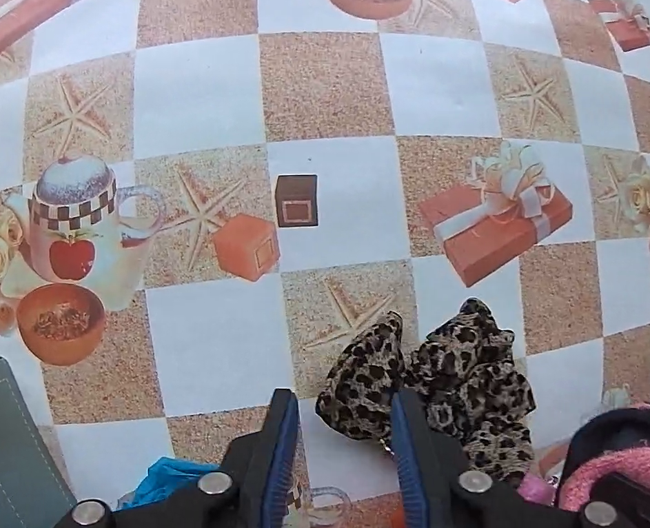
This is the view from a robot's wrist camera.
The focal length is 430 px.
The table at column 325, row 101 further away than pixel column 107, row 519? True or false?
true
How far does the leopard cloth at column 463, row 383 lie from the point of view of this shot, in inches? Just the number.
7.3
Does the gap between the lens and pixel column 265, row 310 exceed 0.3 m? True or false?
false
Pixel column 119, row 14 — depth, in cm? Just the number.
18.5
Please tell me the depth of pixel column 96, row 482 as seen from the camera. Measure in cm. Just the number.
18.0
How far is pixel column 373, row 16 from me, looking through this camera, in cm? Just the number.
21.0
